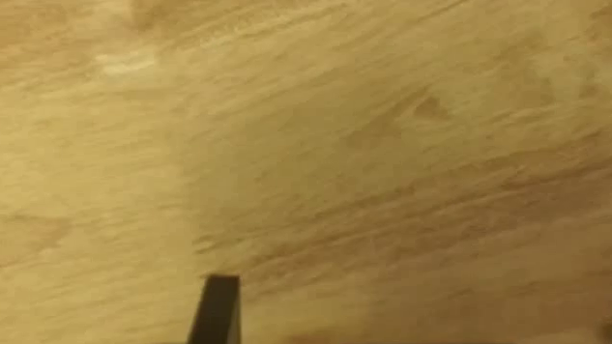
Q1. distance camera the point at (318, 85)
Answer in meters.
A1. The depth is 0.197 m.

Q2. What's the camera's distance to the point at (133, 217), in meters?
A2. Its depth is about 0.193 m.

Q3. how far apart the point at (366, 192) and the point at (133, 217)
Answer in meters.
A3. Somewhere around 0.064 m.

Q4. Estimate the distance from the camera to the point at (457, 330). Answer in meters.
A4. I'd estimate 0.174 m.

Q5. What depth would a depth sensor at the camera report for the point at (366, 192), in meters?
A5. Estimated at 0.187 m.

